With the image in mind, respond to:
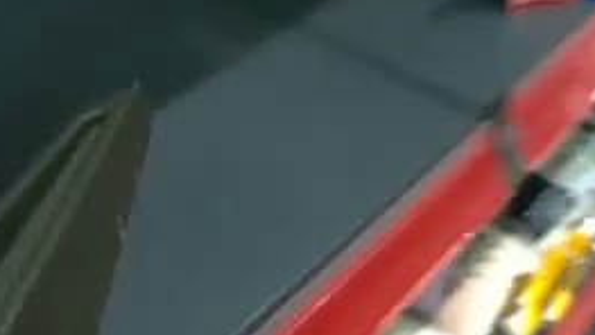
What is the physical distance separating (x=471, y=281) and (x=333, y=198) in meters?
0.429

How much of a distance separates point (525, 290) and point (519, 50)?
412 mm

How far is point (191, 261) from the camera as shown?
1.093ft

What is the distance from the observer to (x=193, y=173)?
372mm

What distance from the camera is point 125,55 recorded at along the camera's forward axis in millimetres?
456

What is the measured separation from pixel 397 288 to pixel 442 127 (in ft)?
0.274

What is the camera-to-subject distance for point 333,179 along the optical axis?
1.161 feet

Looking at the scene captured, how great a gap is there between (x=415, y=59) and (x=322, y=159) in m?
0.090

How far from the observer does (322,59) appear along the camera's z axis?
16.77 inches

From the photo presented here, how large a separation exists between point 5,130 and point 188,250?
0.153 m

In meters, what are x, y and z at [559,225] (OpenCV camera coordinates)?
(0.271, 0.060, 0.747)

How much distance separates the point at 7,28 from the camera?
1.657 feet

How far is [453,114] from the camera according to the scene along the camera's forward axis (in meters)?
0.373

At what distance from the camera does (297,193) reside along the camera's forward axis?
1.153 ft

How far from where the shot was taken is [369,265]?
1.086 ft

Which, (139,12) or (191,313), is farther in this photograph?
(139,12)

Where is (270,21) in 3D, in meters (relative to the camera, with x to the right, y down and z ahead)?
(-0.016, -0.090, 0.463)

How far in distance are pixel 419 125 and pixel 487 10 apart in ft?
0.373

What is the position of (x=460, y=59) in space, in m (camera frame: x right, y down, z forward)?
(0.091, -0.059, 0.405)

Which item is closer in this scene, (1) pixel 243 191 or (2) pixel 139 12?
(1) pixel 243 191
